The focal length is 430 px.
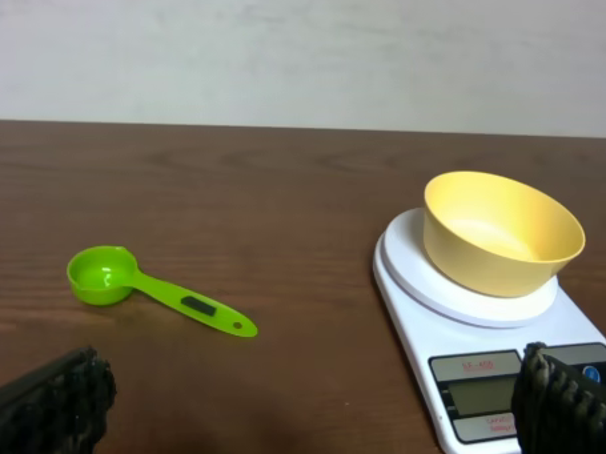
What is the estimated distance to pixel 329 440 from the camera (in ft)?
0.825

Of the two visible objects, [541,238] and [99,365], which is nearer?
[99,365]

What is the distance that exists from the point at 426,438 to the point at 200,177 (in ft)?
1.116

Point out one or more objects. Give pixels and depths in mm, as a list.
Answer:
- scale (464, 334): 295 mm

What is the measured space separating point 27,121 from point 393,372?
0.526 m

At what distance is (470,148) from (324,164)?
241mm

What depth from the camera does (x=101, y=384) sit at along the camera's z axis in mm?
94

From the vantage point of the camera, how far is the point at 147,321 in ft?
1.013

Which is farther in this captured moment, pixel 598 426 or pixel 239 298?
pixel 239 298

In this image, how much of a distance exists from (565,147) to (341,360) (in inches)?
22.88

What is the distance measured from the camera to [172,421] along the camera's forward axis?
0.825 feet

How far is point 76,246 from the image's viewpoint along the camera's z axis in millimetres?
364

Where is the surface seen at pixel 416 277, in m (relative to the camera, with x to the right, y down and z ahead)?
(0.084, 0.037, 0.319)

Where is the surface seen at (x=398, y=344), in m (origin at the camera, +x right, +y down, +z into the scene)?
(0.070, 0.086, 0.314)

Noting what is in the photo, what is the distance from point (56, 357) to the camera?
0.278 meters

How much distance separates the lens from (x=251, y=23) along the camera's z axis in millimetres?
527

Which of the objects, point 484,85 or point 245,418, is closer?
point 245,418

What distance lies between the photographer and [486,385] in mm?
268
